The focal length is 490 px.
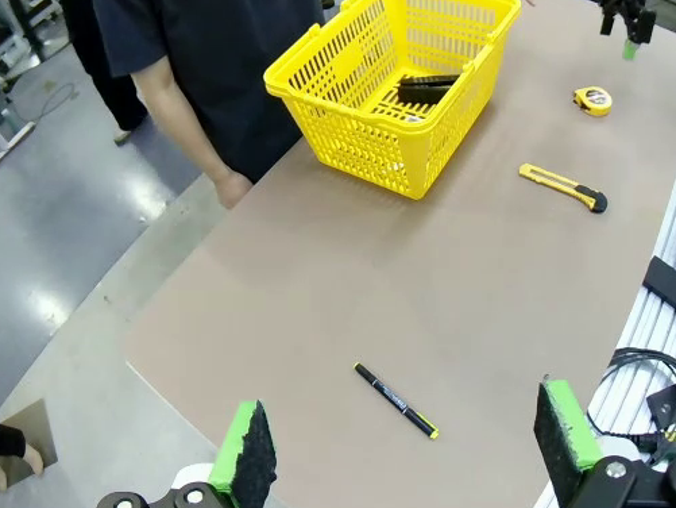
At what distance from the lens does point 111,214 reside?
212.4 cm

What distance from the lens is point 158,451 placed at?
4.787ft

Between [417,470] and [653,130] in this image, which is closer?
[417,470]

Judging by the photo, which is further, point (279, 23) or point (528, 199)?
point (279, 23)

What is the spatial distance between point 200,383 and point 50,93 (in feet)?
10.609

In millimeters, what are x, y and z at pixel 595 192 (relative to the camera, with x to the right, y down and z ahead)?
(382, -92, 653)

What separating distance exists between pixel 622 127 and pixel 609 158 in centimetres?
8.9

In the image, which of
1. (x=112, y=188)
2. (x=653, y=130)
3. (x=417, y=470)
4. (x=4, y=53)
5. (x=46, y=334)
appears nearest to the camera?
(x=417, y=470)

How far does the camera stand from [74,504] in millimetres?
1392

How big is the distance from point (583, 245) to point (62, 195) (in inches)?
96.89

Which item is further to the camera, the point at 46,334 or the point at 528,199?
the point at 46,334

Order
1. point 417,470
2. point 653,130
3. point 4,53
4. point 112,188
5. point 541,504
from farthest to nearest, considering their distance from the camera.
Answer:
point 4,53, point 112,188, point 653,130, point 541,504, point 417,470

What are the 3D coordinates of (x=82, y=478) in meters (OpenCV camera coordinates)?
(-0.916, 0.788, 1.441)

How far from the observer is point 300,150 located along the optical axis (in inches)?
32.24

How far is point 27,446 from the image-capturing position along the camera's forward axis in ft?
4.900

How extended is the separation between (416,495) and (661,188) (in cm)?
58.9

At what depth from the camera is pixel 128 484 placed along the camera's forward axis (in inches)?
55.47

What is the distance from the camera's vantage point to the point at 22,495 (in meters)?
1.435

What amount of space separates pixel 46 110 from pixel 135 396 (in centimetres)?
230.1

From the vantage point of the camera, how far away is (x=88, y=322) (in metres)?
1.786

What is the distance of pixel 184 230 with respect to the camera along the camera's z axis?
1938 millimetres

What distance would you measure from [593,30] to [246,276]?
87.8cm

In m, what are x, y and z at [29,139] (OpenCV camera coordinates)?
(-2.015, -0.728, 2.670)
